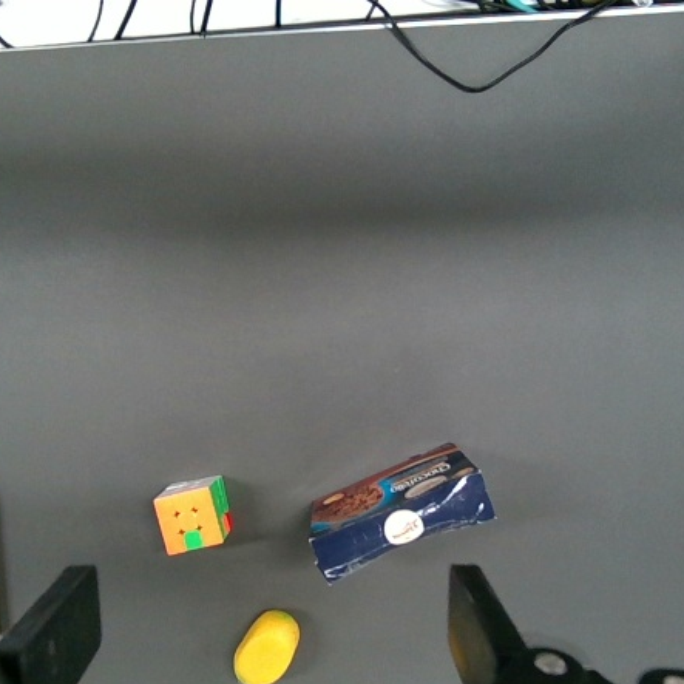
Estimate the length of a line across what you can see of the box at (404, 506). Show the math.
Real size ≈ 15.6 cm
Edges: (310, 544), (483, 475)
Apparent size = √((483 - 310)² + (544 - 475)²) = 186 px
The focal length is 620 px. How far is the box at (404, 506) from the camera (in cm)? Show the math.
Distance from the camera = focal length · real size / apparent size = 620 · 15.6 / 186 = 52.0 cm
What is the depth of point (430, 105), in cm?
60.6
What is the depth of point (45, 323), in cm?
62.4
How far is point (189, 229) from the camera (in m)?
0.616
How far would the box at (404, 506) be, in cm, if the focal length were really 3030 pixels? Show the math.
Distance from the camera = focal length · real size / apparent size = 3030 · 15.6 / 186 = 254.1 cm
